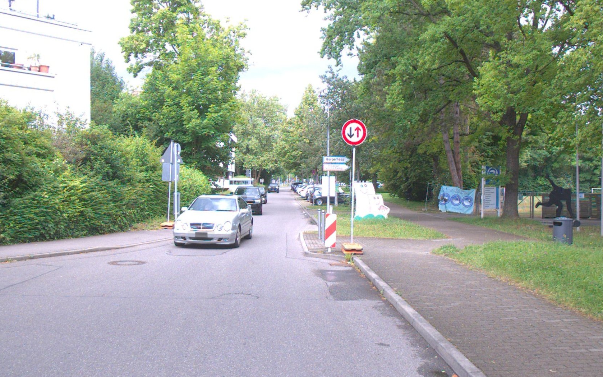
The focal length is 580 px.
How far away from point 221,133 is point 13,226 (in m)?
22.8

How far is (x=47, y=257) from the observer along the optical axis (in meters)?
12.2

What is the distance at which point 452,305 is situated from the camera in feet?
23.8

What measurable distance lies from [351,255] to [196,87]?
24168 millimetres

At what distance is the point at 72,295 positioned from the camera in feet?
27.2

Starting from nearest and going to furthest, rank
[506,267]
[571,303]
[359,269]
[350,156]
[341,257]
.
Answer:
[571,303], [506,267], [359,269], [341,257], [350,156]

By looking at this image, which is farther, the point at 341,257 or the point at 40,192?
the point at 40,192

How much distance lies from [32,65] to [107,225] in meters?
11.2

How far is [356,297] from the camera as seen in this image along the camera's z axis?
27.9 feet

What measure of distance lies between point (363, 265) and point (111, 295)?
4854 millimetres

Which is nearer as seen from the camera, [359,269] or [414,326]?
[414,326]

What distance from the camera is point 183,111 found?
34.0m

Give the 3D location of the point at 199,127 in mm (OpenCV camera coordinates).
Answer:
(-6112, -3537, 35026)

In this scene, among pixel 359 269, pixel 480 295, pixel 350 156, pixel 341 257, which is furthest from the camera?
pixel 350 156

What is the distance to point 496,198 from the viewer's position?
33.0 metres

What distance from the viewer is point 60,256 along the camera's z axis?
12.6 m

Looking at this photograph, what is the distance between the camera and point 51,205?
1480 centimetres

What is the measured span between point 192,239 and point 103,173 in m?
4.18

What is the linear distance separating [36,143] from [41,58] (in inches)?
334

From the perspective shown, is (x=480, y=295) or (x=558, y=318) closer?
(x=558, y=318)

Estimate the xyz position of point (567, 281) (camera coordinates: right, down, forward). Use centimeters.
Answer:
(363, 122, 790)

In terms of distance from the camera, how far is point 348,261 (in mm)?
12717

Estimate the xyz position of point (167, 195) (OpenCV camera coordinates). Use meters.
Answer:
(-5.49, 0.28, 23.82)
